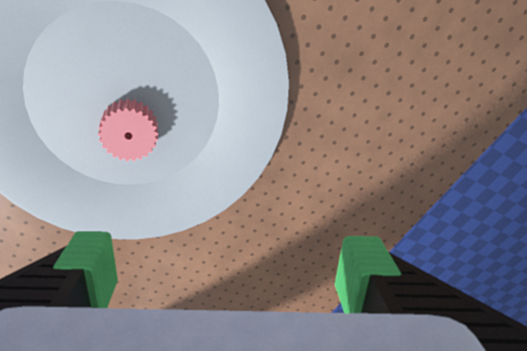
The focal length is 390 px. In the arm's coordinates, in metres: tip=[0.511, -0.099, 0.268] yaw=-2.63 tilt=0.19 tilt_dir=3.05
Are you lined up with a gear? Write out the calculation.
Gear: at (128, 129)
Going straight down, the gripper lands at: (183, 58)
Gap right in the picture ≈ -0.048 m
Gap up in the picture ≈ -0.048 m
Picture right, in the arm's axes = (cos(yaw), sin(yaw)) = (cos(-2.63), sin(-2.63)) = (-0.872, -0.490)
Picture up, in the arm's axes = (-sin(yaw), cos(yaw)) = (0.490, -0.872)
Move = gap right × picture right + gap up × picture up = -0.048 × (-0.872, -0.490) + (-0.048) × (0.490, -0.872) = (0.018, 0.065) m
Target = tip + move = (0.511, -0.099) + (0.018, 0.065) = (0.529, -0.034) m
Distance to move = √(0.018² + 0.065²) = 0.067 m
Lined up (within 0.02 m)? 0.067 ≥ 0.02, so no
